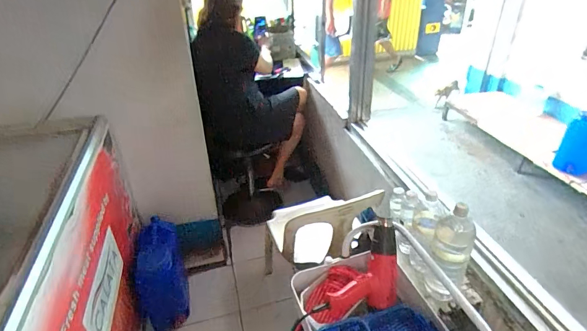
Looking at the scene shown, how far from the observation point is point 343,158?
2.10 meters

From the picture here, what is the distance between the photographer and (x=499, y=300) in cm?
96.6

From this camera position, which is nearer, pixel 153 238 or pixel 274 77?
pixel 153 238

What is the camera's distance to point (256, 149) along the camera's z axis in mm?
2456

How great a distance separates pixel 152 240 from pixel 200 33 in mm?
1115

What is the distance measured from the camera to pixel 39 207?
3.601 feet

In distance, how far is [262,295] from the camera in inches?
73.58

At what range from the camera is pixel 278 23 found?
7.583ft

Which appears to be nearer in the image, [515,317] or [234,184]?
[515,317]

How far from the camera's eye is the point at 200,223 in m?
2.06

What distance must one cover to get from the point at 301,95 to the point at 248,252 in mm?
905

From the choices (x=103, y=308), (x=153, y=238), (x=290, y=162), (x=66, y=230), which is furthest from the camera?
(x=290, y=162)

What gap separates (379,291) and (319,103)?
1.26 metres

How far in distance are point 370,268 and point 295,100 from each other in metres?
1.37

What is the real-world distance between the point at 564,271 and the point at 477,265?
1416mm

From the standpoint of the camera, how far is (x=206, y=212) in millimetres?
2347

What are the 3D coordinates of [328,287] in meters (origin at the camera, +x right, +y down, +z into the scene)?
(0.088, 0.306, 0.953)

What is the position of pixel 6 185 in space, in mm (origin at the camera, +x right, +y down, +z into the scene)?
(-832, 57, 1099)

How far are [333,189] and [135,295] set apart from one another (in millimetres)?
1204

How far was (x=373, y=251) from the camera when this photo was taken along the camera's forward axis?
3.211 ft

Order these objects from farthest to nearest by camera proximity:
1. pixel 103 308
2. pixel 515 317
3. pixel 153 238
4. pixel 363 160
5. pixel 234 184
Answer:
pixel 234 184
pixel 363 160
pixel 153 238
pixel 103 308
pixel 515 317

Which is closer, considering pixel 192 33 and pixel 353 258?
pixel 353 258

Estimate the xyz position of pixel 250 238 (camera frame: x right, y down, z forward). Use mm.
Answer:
(-232, 392, 2044)
